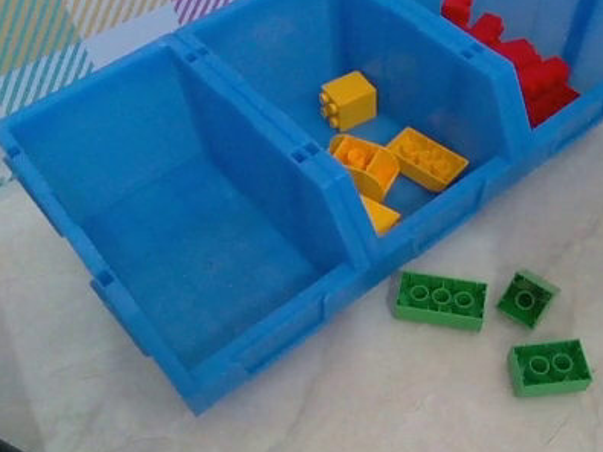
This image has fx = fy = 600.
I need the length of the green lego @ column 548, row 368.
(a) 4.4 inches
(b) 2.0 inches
b
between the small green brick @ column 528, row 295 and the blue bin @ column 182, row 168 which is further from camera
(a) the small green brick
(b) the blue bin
b
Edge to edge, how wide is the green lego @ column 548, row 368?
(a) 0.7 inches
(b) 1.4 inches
b
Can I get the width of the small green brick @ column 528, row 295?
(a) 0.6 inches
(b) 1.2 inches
b
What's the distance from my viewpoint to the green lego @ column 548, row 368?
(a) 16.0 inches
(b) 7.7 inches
a
